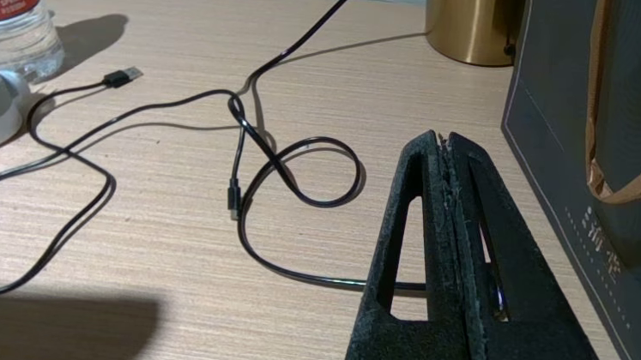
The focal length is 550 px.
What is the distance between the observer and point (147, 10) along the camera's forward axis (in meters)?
0.614

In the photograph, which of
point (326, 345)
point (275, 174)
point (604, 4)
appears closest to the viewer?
point (604, 4)

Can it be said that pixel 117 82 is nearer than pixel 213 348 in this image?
No

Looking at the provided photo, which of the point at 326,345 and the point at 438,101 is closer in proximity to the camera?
the point at 326,345

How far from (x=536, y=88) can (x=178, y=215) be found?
25.8cm

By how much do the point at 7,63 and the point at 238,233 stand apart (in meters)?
0.270

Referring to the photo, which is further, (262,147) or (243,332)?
(262,147)

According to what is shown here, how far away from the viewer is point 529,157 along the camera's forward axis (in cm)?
38.5

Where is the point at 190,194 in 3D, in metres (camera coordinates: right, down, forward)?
(-0.091, 0.010, 0.408)

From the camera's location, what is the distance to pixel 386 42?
0.544m

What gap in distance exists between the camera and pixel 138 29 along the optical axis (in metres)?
0.584

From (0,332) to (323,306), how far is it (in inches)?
7.14

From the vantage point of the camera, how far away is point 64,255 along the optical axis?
0.377 meters

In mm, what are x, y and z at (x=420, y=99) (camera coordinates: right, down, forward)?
(87, -71, 475)

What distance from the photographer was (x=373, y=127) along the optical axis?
45.1 cm

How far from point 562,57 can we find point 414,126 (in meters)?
0.152

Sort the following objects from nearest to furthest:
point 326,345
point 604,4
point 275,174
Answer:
point 604,4 < point 326,345 < point 275,174

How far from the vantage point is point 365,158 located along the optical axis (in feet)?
1.394

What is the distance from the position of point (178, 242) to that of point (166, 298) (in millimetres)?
44

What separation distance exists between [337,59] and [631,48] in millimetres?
320

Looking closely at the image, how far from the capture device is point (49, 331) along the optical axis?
1.099 ft

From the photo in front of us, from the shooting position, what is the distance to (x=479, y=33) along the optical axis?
486 mm

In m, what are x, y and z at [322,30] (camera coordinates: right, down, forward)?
(0.003, -0.153, 0.569)
